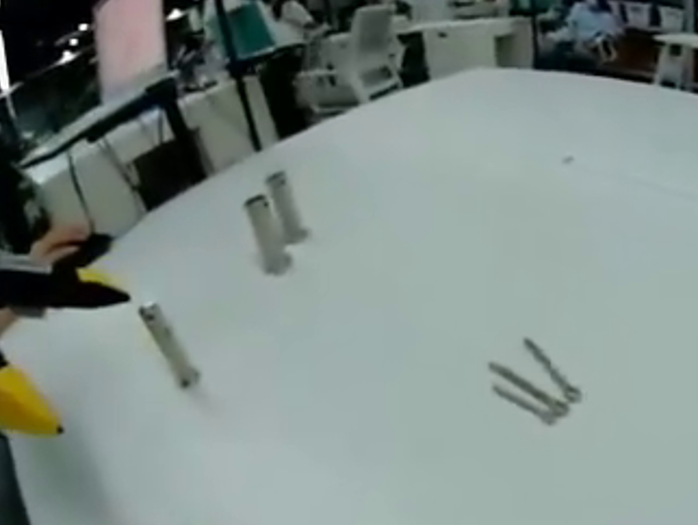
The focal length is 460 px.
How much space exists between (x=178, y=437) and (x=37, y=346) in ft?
0.910

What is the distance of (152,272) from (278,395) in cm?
26.9

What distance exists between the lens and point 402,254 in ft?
1.194

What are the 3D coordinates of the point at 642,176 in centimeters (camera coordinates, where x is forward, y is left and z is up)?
(40.9, -30.2, 10.4)

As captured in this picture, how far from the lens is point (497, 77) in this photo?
3.156ft

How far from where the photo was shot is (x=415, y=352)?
26.5cm

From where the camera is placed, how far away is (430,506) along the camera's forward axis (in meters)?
0.178

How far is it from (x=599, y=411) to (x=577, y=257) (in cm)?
14.6

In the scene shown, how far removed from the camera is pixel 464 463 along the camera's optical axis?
19.3cm

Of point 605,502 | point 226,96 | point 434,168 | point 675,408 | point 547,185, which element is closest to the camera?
point 605,502

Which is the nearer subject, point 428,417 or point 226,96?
point 428,417

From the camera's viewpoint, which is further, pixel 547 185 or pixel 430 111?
pixel 430 111

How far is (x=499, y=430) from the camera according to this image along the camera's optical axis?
0.666ft

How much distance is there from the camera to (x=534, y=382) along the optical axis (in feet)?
0.731

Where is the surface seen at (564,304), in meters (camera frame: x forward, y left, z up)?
(0.270, -0.137, -0.024)

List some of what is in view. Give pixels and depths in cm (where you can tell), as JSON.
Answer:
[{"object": "paired pins", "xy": [274, 218]}, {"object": "lone pin", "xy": [167, 348], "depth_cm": 27.2}, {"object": "cotter pins", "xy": [527, 382], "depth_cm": 22.3}]

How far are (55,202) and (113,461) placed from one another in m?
2.117

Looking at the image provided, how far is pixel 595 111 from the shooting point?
630 millimetres
